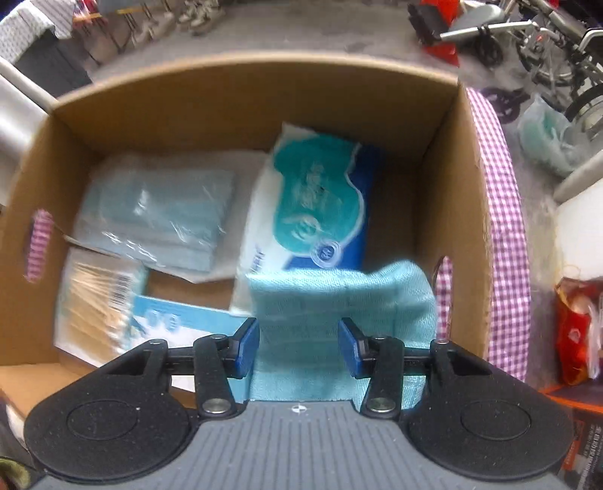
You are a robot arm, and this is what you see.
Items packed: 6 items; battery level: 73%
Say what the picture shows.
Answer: A gripper with blue tips is positioned over an open cardboard box containing a light-blue towel and several packaged items.
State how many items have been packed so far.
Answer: 6 items have been packed so far.
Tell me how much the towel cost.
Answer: Can't tell from the photo.
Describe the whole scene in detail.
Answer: An open cardboard box sits in the middle of the view, holding a light-blue towel, a white, teal and blue pack, a clear bag with something pale blue inside, and a small clear packet of thin wooden sticks. A gripper with dark pads and blue tips reaches in from the bottom edge. Around the box are a grey floor, pink checked cloth, some shoes and wheeled equipment.
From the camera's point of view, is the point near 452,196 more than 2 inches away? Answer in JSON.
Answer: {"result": true}
